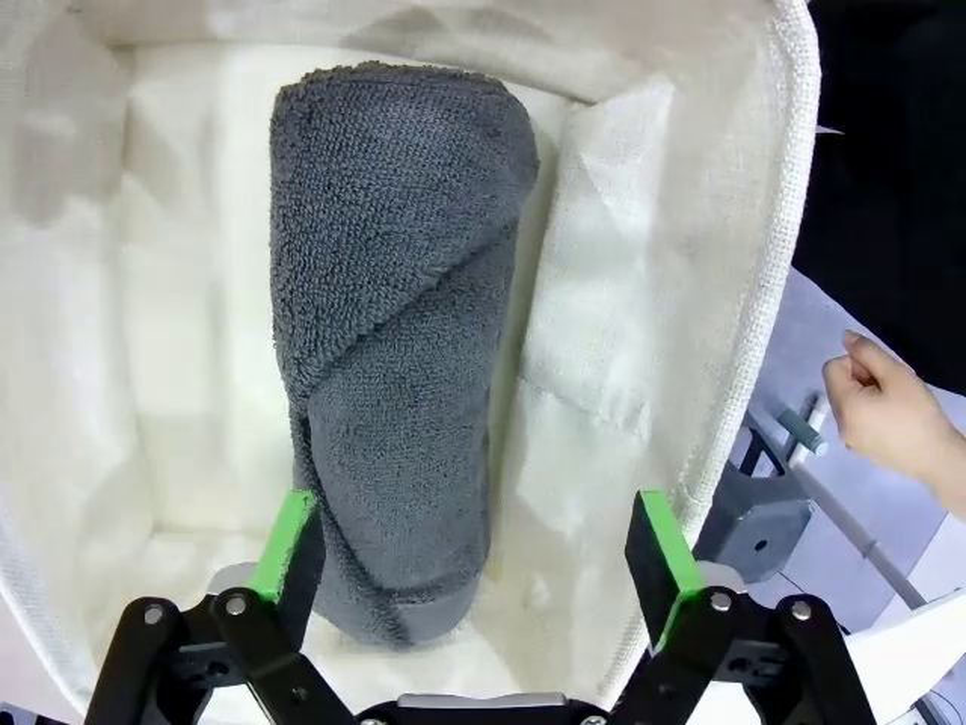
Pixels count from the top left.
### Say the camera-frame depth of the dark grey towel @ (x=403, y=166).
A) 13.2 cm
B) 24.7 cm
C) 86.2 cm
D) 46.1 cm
A

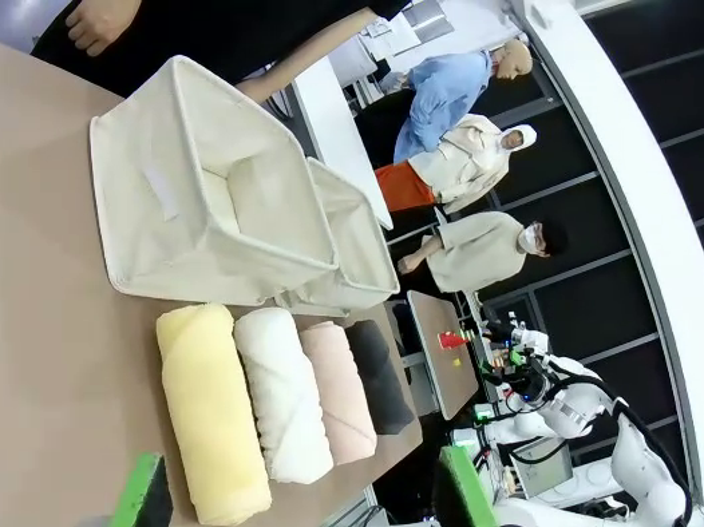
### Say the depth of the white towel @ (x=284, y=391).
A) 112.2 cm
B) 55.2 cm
B

